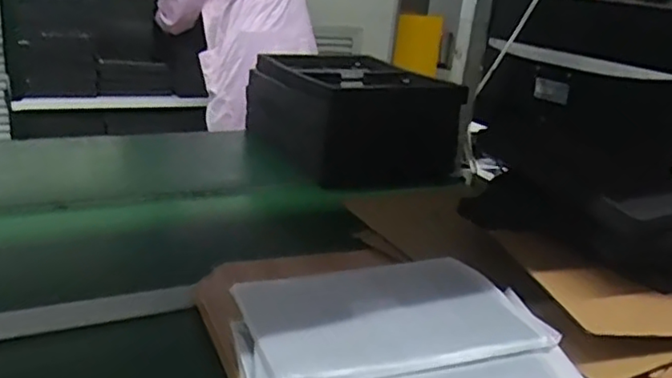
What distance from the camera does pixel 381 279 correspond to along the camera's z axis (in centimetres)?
67.0

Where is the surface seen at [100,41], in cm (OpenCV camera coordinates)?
(-92.1, -57.9, 247.6)

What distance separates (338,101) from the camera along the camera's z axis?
1127 mm

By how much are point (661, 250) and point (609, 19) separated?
58.5cm

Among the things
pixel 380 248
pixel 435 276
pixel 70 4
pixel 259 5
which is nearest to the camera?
pixel 435 276

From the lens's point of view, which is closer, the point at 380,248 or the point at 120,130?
the point at 380,248

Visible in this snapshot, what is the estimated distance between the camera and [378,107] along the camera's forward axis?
1.17 m

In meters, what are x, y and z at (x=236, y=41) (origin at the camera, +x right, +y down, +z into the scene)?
(-0.335, -0.500, 2.140)

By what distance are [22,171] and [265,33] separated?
1154mm

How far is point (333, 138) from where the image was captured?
116.0 cm

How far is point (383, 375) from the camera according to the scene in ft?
1.73

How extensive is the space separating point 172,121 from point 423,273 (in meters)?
1.81

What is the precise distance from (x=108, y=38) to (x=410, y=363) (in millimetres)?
2256

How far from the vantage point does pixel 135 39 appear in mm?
2532

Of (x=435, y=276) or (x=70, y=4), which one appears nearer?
(x=435, y=276)

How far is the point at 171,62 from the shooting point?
8.037ft

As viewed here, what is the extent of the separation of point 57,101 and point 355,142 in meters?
1.50

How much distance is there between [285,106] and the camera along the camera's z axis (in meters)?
1.28

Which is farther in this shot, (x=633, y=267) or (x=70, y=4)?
(x=70, y=4)

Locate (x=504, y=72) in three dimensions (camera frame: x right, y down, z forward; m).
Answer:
(0.351, -0.244, 1.324)

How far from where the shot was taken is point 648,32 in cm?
103.5

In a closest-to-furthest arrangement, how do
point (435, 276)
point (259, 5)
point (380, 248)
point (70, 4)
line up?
point (435, 276) < point (380, 248) < point (259, 5) < point (70, 4)

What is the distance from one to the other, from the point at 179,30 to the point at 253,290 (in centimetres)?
187.3
